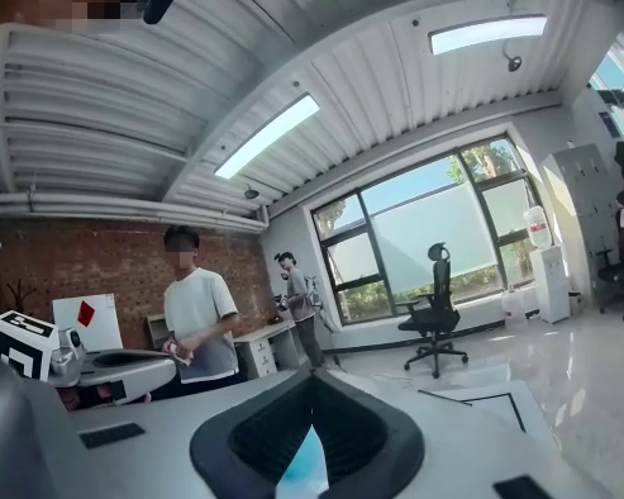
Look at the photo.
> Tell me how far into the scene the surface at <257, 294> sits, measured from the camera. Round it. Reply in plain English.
3.3 metres, roughly.
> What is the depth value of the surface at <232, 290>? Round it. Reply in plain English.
Estimated at 2.9 metres.
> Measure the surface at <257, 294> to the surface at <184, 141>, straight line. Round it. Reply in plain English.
Estimated: 2.5 metres.
